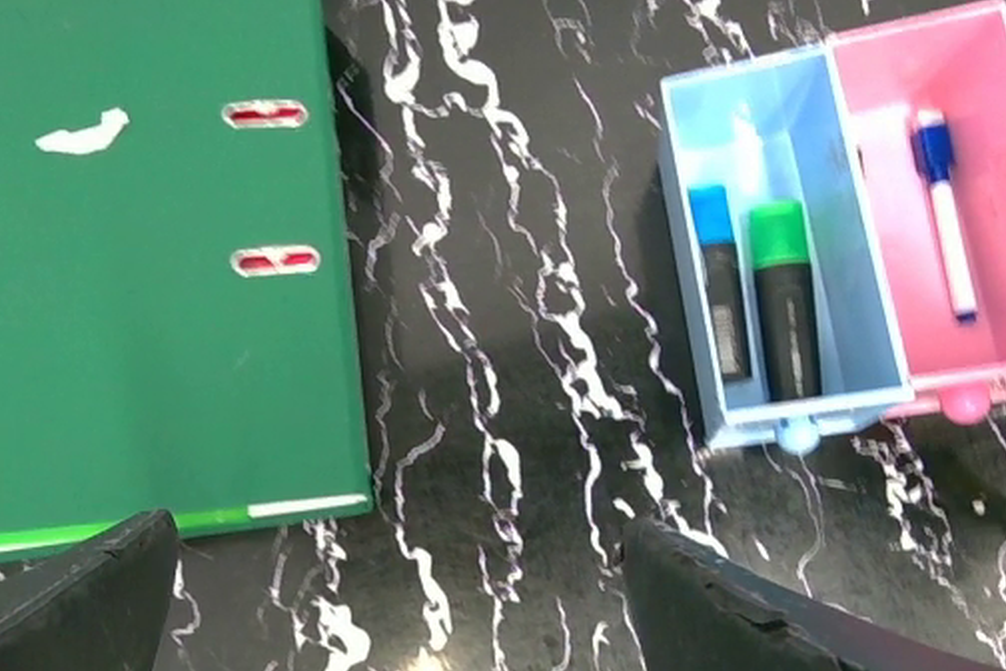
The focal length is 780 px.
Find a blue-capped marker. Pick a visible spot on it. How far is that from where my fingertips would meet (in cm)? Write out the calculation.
Where the fingertips would meet: at (400, 532), depth ≈ 14.9 cm
Blue-capped marker: at (933, 142), depth ≈ 39.0 cm
Ahead = object depth - fingertip depth = 39.0 - 14.9 = 24.1 cm
Right of the fingertips ≈ 26.7 cm
Down from the fingertips ≈ -16.5 cm
Straight-line distance = √(ahead² + right² + down²) = √(24.1² + 26.7² + (-16.5)²) = 39.6 cm
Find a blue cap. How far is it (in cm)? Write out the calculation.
Location: (711, 212)
Opposite edges: (706, 188), (716, 243)
Apparent span = √((716 - 706)² + (243 - 188)²) = 56 px
True span ≈ 3.0 cm
Distance from the camera = focal length · true span / apparent span = 780 · 3.0 / 56 = 41.8 cm
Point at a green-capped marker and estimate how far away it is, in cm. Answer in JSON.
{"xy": [777, 224], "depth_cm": 39.0}
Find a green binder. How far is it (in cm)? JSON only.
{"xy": [22, 342], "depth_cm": 36.3}
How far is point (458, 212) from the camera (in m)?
0.451
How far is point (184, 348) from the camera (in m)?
0.365
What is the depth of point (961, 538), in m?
0.372
